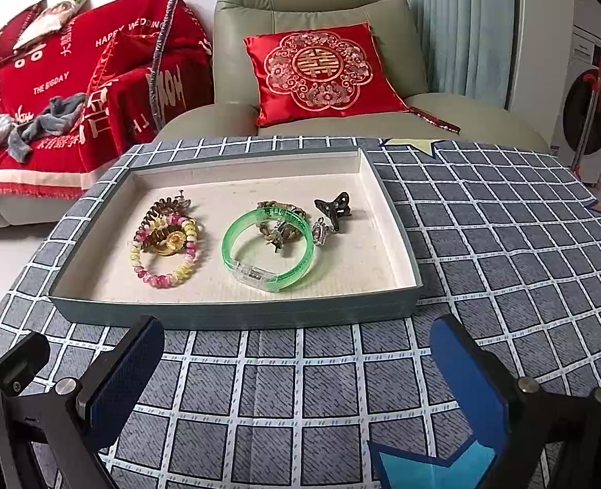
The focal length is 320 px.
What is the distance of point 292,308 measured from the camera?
198mm

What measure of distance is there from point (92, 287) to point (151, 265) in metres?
0.064

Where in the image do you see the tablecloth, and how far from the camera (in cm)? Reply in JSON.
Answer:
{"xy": [536, 263], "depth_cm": 24.3}

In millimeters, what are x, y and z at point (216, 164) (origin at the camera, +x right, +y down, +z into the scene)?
(-98, -93, 354)

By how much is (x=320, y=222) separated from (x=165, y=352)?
0.169 metres

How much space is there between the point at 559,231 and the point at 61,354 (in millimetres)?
509

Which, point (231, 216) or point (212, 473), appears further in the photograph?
point (231, 216)

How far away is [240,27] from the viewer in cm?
89.3

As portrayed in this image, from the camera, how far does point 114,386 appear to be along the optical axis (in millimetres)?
67

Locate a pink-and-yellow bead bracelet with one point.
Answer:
(166, 258)

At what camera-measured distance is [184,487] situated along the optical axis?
0.134 meters

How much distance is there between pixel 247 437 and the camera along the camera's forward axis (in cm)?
16.1

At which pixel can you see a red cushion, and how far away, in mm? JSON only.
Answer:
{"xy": [320, 72], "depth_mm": 782}

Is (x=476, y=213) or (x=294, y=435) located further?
(x=476, y=213)

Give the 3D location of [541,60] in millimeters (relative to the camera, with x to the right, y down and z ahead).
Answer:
(813, -597, 687)

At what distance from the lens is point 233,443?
0.157m

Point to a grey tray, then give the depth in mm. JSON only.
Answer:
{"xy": [233, 314], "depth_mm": 201}

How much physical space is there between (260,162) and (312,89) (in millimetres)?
533

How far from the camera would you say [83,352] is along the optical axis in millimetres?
199

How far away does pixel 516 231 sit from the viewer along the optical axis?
10.95 inches

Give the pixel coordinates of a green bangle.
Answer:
(269, 250)
